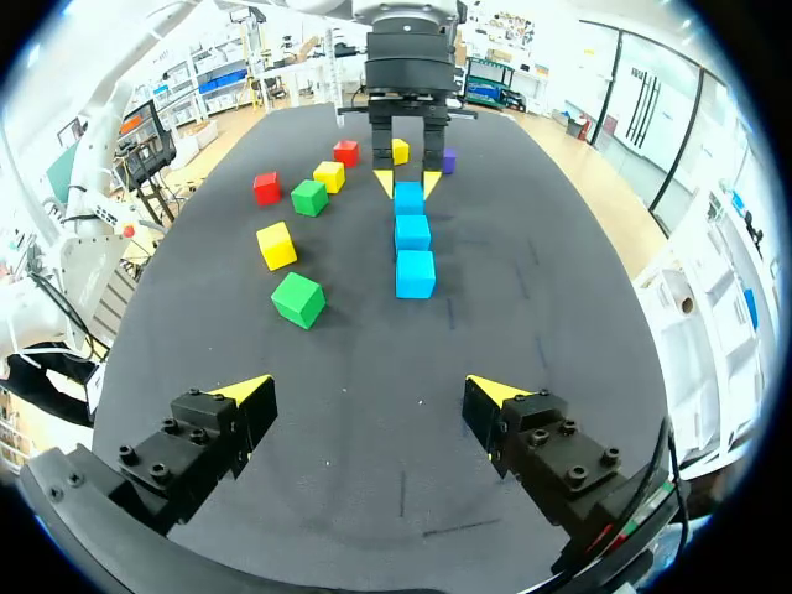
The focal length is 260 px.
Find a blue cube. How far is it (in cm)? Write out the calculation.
Position in the image: (413, 265)
Edge pixels: (415, 251), (415, 298)
Size in the image = 298 - 251 = 47 px
Real size ≈ 4.0 cm
Depth = focal length * real size / size in the image = 260 * 4.0 / 47 = 22.1 cm
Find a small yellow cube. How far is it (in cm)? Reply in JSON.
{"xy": [274, 238], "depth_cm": 23.0}
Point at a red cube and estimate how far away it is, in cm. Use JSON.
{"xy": [344, 151], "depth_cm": 33.3}
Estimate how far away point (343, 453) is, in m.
0.16
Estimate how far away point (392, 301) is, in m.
0.23
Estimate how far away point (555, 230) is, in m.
0.29
